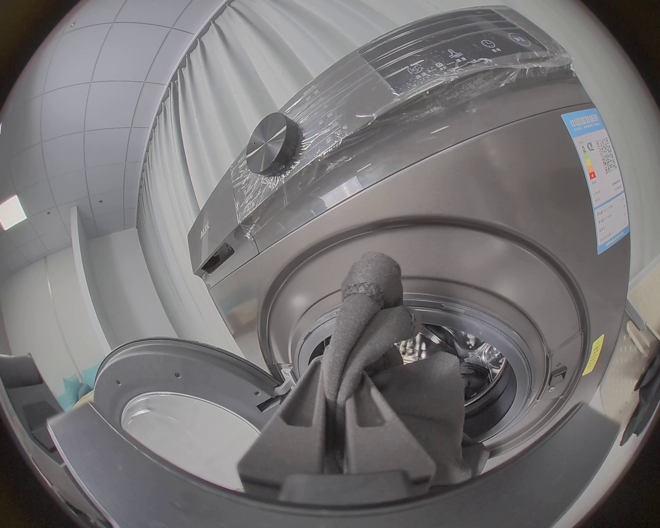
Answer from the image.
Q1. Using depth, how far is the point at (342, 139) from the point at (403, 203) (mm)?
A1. Somewhere around 65 mm.

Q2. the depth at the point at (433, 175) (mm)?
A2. It's roughly 104 mm from the lens.

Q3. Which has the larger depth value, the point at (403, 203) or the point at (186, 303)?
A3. It's the point at (186, 303).

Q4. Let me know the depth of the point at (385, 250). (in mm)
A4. It's roughly 143 mm from the lens.

